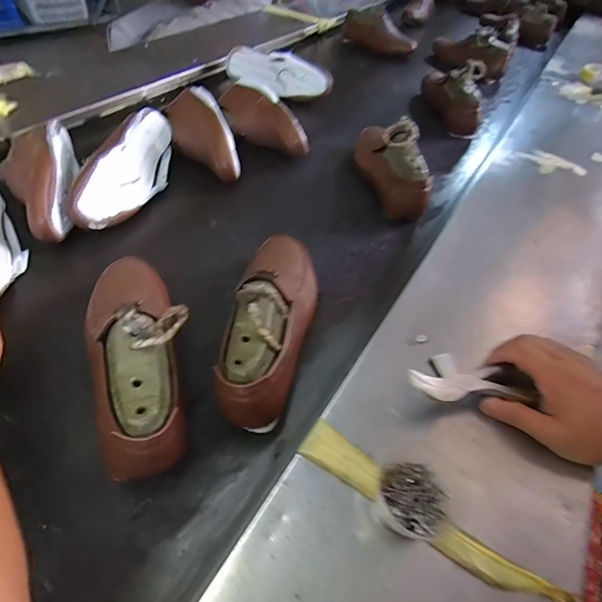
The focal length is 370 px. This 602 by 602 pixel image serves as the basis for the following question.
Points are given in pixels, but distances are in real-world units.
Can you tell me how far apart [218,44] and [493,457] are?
1250 millimetres

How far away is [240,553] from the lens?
0.270m

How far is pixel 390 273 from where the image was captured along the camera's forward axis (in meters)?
0.545

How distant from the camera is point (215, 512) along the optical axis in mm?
320

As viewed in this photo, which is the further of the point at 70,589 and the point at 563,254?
the point at 563,254

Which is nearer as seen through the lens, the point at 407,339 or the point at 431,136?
the point at 407,339

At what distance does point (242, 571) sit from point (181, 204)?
1.661 feet

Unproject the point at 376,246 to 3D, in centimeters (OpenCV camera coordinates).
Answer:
(11.5, -8.3, 56.8)

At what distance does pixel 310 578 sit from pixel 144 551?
139mm

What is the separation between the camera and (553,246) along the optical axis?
1.731ft

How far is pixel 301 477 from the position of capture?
306mm

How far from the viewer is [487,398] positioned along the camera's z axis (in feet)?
1.154

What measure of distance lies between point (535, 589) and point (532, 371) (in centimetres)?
16.2

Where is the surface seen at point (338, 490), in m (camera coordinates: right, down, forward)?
(0.030, 0.153, 0.301)

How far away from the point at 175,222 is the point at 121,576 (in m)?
0.455

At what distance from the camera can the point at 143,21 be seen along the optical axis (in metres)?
1.159

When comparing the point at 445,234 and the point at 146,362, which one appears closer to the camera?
the point at 146,362

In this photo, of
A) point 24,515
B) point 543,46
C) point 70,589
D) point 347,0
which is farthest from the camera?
point 347,0

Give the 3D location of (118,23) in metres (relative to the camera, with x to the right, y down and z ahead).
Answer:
(-0.562, -0.856, 1.145)

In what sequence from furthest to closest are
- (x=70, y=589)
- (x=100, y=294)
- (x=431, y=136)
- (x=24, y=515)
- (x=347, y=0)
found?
1. (x=347, y=0)
2. (x=431, y=136)
3. (x=100, y=294)
4. (x=24, y=515)
5. (x=70, y=589)

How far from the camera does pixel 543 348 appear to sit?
34.5 cm

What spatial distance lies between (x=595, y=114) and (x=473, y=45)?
15.34 inches

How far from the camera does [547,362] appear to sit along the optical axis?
32.9 cm
